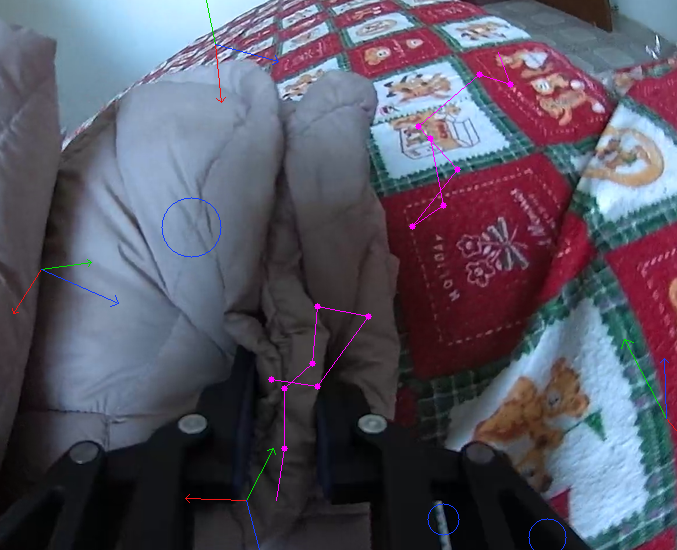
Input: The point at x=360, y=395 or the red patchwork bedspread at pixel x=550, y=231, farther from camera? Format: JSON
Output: {"result": "red patchwork bedspread at pixel x=550, y=231"}
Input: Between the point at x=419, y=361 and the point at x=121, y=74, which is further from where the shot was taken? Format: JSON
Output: {"result": "point at x=121, y=74"}
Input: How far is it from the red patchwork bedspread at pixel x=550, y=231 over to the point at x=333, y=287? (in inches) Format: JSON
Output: {"result_in": 4.0}
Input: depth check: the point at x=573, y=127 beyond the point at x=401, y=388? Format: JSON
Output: {"result": true}
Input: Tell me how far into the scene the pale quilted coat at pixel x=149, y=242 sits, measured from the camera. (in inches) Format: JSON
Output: {"result_in": 4.5}
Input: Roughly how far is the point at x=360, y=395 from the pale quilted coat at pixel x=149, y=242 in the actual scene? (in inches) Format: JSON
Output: {"result_in": 3.5}
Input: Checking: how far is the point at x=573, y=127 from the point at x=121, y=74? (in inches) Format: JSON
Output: {"result_in": 97.0}
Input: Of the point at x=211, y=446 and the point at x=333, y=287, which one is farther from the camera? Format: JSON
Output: {"result": "point at x=333, y=287"}
